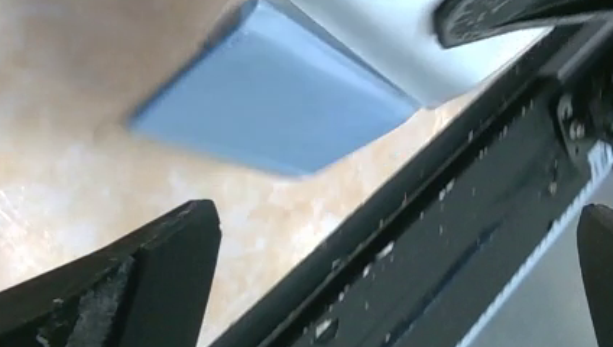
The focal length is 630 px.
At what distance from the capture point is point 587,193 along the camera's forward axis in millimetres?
533

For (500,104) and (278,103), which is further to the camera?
(500,104)

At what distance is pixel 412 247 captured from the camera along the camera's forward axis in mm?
423

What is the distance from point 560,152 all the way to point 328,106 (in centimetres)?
33.6

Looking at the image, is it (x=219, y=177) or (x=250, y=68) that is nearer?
(x=250, y=68)

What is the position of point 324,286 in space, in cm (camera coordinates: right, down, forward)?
(1.2, 6.9, 38.8)

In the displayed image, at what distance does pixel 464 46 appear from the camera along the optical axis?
0.217 metres

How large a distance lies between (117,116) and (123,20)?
43 mm

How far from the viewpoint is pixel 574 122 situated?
489mm

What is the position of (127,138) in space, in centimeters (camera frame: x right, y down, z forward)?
(-8.1, -1.7, 30.0)

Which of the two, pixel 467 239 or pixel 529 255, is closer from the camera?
pixel 467 239

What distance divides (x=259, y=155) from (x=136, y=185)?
8.2 cm

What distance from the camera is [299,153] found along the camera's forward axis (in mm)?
257

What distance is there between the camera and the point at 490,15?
20.4cm

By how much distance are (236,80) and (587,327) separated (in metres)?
0.507

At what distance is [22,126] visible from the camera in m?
0.274

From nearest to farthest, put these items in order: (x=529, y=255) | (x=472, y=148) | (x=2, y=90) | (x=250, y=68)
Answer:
(x=250, y=68) < (x=2, y=90) < (x=472, y=148) < (x=529, y=255)

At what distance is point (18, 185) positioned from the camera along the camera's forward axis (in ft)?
0.913

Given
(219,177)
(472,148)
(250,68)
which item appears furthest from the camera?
(472,148)

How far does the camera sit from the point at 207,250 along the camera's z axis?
14.8 centimetres

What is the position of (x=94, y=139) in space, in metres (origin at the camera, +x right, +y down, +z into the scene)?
(-0.093, -0.016, 0.291)

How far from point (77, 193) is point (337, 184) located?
0.478ft
